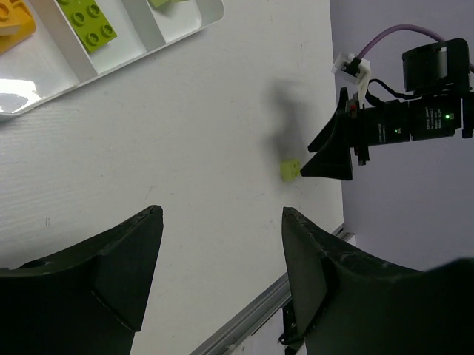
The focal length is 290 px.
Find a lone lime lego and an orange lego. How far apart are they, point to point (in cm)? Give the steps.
Lone lime lego: at (291, 170), depth ≈ 49.3 cm
Orange lego: at (13, 22), depth ≈ 17.5 cm
Gap in the image plane ≈ 24.7 cm
Depth gap = 49.3 - 17.5 = 31.8 cm
Distance = √(gap in the image plane² + depth gap²) = √(24.7² + 31.8²) = 40.3 cm
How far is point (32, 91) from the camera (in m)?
0.217
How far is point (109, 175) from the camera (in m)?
0.268
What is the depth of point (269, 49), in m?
0.468
